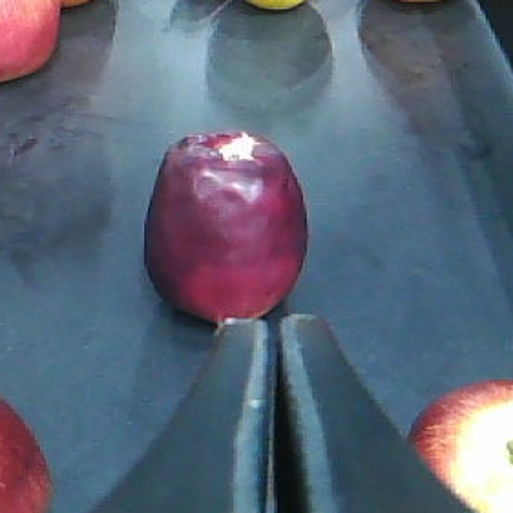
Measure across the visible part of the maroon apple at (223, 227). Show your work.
Real size ≈ 7.1 cm
Endpoints: (145, 227), (305, 227)
Size in the image = 305 - 145 = 160 px
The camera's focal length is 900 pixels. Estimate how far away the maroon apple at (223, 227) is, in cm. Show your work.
Depth = focal length · real size / size in the image = 900 · 7.1 / 160 = 39.9 cm
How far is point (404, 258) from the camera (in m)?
0.463
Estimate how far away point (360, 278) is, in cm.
45.1
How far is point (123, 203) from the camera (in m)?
0.492
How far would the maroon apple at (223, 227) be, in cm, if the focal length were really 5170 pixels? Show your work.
Depth = focal length · real size / size in the image = 5170 · 7.1 / 160 = 229.4 cm
